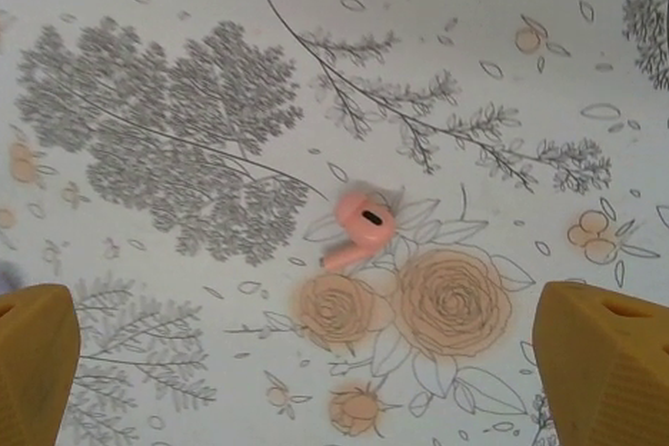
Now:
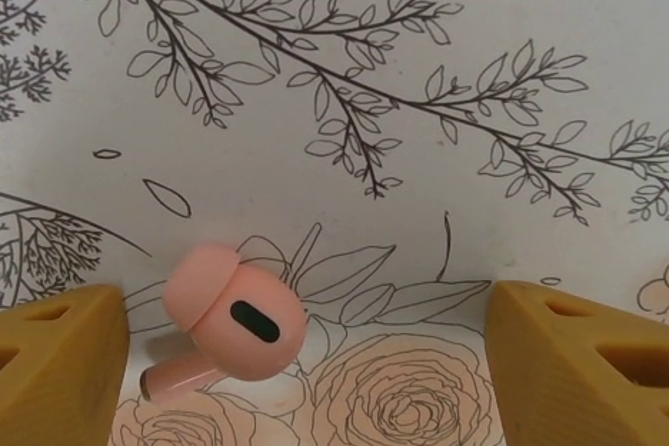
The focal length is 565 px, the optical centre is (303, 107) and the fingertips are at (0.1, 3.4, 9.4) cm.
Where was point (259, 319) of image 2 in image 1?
[373, 216]
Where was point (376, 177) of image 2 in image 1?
[428, 165]
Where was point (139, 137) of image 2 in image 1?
[327, 144]
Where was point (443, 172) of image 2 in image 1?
[459, 163]
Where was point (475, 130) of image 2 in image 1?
[472, 143]
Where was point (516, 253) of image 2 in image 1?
[499, 207]
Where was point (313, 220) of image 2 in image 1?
[401, 185]
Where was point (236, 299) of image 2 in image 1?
[364, 209]
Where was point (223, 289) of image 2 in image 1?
[358, 206]
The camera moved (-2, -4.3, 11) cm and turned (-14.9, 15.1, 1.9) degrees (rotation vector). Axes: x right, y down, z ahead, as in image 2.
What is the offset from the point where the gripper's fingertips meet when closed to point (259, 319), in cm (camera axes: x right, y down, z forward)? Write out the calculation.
Same point in image 1: (373, 216)
Lens distortion: small
Corrected for the turn = (373, 216) rotated by (14.9, -15.1, -1.9) degrees = (224, 67)
Shift in y = 67 - 319 = -252 px
Pixels from centre = 67 - 107 = -40 px
Depth = (focal length * move down - pixels from centre * move ahead) / shift = (565 * (-4.3) - (-40) * 11) / (-252) = (-2429.5 - (-440)) / (-252) = -1989.5 / (-252) = 7.9 cm
Right of the camera = (x - centre x) * depth / focal length = (259 - 303) * 7.9 / 565 = -0.6 cm
Down from the camera = (y - centre y) * depth / focal length = (319 - 107) * 7.9 / 565 = 3.0 cm
From the fingertips = (right, down, depth) - fingertips = (-0.6, 3.0, 7.9) - (0.1, 3.4, 9.4) = (-0.7, -0.4, -1.5) cm
If I closed now, would that point be between the fingertips? maybe
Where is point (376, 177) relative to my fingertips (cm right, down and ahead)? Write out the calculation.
Same point in image 1: (428, 165)
Lens distortion: small
Corrected for the turn = (428, 165) rotated by (14.9, -15.1, -1.9) degrees = (276, 15)
Shift in y = 15 - 177 = -162 px
Pixels from centre = 15 - 107 = -92 px
Depth = (focal length * move down - pixels from centre * move ahead) / shift = (565 * (-4.3) - (-92) * 11) / (-162) = (-2429.5 - (-1012)) / (-162) = -1417.5 / (-162) = 8.8 cm
Right of the camera = (x - centre x) * depth / focal length = (376 - 303) * 8.8 / 565 = 1.1 cm
Down from the camera = (y - centre y) * depth / focal length = (177 - 107) * 8.8 / 565 = 1.1 cm
From the fingertips = (right, down, depth) - fingertips = (1.1, 1.1, 8.8) - (0.1, 3.4, 9.4) = (1.0, -2.3, -0.6) cm
If I closed now, would that point be between the fingertips? no
